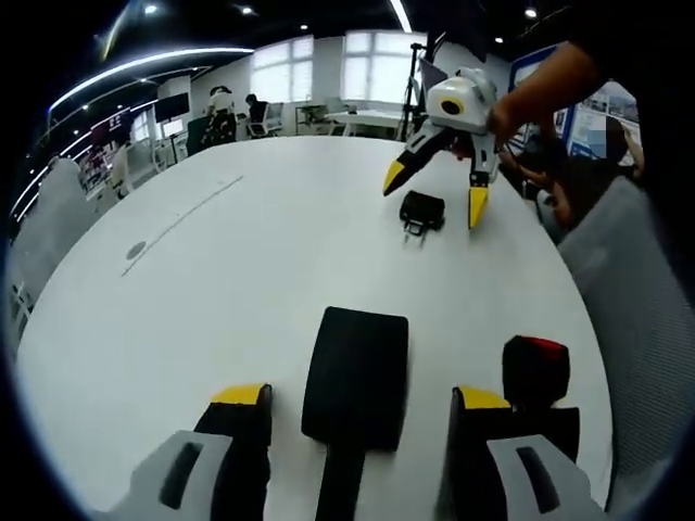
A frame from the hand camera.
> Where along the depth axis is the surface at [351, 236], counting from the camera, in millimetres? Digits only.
237
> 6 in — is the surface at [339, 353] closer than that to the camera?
Yep.
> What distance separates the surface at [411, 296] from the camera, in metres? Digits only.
0.179
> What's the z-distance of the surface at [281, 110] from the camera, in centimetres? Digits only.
330.4
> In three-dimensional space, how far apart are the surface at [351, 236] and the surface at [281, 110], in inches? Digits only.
180.3
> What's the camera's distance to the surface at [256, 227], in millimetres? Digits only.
246
